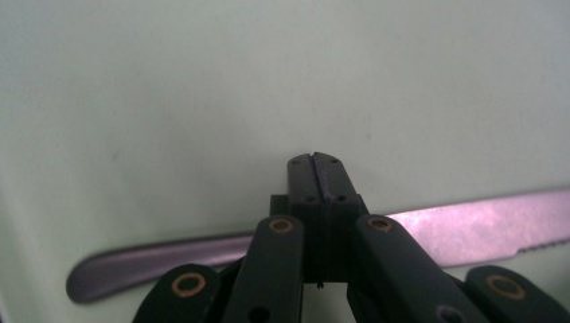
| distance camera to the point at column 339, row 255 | 78 millimeters |
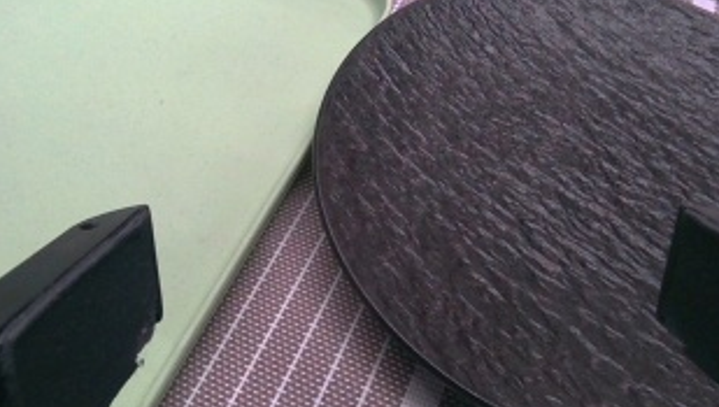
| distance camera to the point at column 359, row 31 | 254 millimeters |
